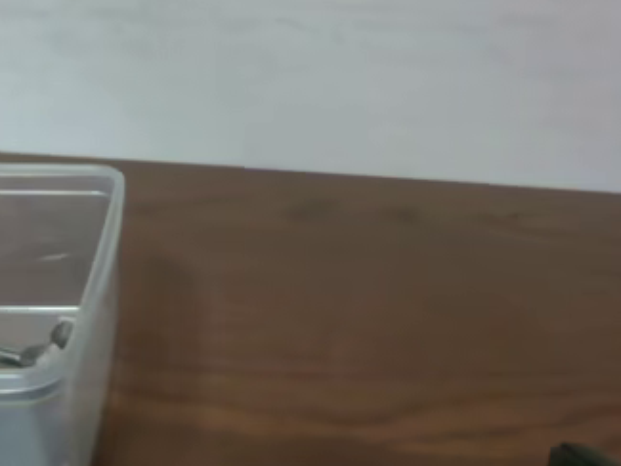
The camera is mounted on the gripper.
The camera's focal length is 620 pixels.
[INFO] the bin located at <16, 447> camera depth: 8.7in
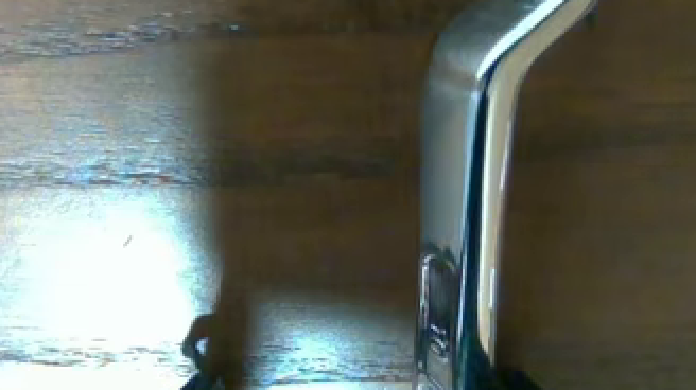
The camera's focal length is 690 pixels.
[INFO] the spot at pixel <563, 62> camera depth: 3.1in
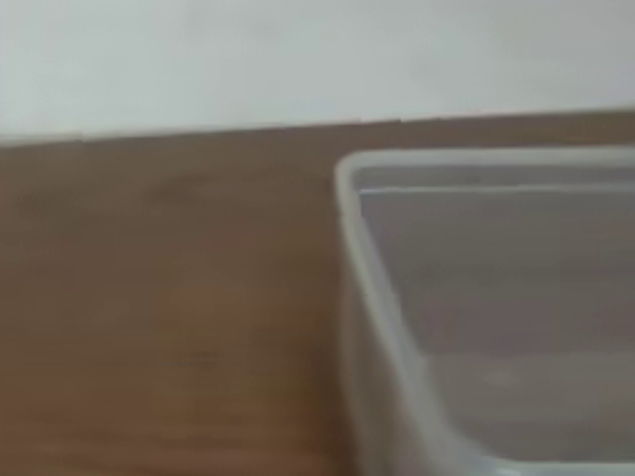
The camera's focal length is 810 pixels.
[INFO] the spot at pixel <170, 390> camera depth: 14.3in
